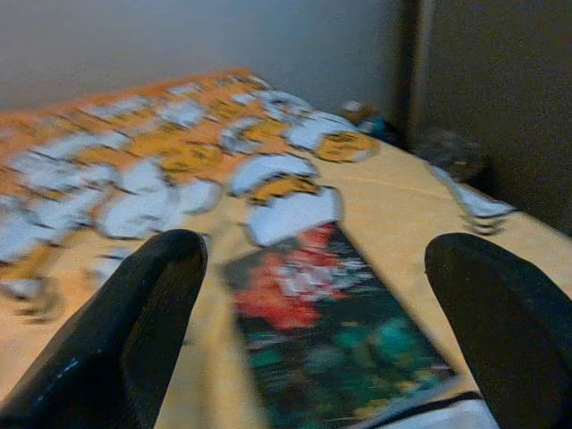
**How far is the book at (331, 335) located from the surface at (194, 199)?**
I get 31.8cm.

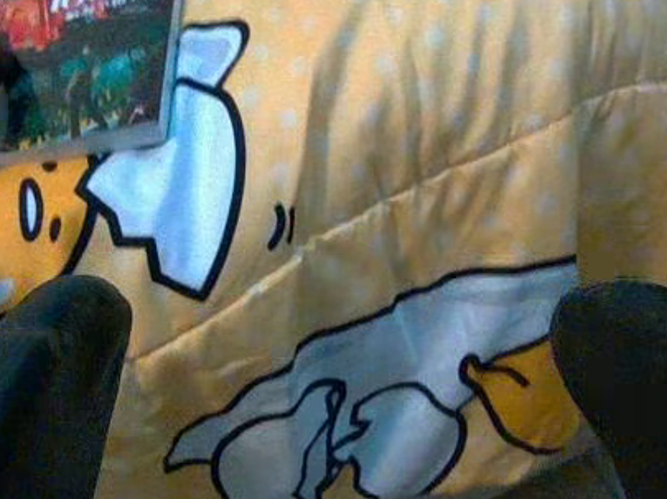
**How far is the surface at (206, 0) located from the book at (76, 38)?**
I get 8.0cm.

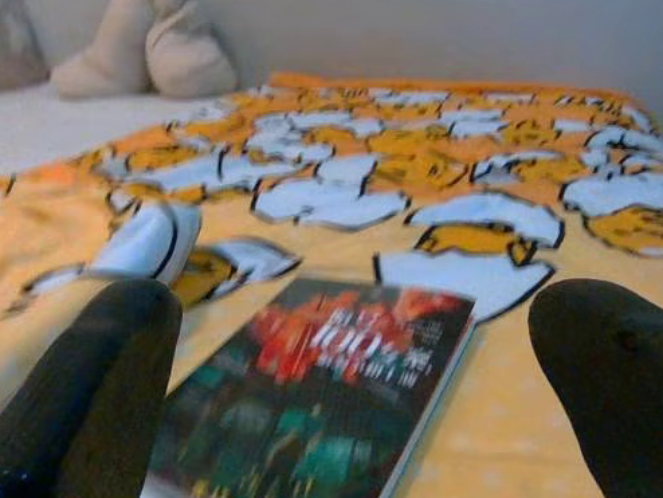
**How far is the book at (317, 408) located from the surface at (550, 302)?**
I get 21.9cm.

